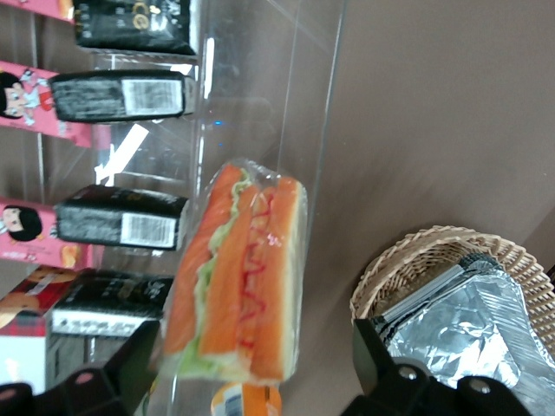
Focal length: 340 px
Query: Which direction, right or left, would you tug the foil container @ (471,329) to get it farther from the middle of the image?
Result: right
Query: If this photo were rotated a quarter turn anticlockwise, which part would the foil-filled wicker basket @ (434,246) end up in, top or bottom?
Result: top
